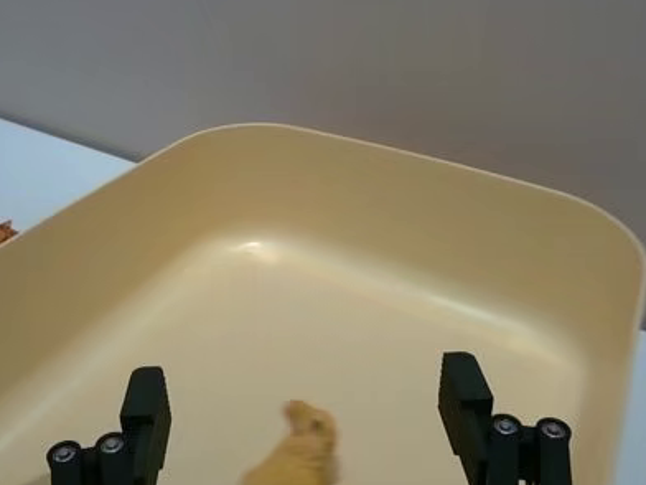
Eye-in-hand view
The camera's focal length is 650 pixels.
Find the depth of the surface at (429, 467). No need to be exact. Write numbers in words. two hundred eighty-three millimetres
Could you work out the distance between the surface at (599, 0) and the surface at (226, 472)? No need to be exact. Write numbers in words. two hundred sixty-one millimetres
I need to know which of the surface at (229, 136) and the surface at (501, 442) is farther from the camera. the surface at (229, 136)
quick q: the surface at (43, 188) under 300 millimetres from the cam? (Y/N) N
